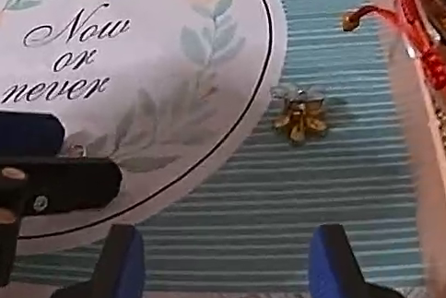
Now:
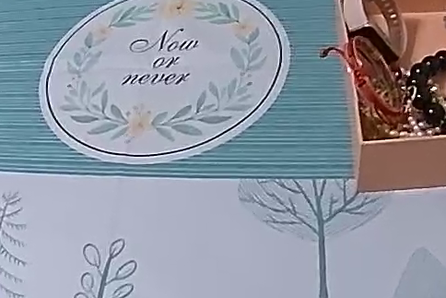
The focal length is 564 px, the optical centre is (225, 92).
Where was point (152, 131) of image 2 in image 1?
hidden
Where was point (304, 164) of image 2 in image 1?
hidden
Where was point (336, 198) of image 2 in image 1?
out of view
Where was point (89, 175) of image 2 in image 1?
out of view
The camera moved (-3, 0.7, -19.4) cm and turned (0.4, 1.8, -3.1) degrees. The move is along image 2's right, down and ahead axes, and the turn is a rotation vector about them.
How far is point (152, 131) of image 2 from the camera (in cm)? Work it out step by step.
Same point in image 1: hidden, so can't triangulate
Estimated depth ≈ 39.8 cm
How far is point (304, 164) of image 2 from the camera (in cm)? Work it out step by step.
Same point in image 1: hidden, so can't triangulate
Estimated depth ≈ 36.2 cm
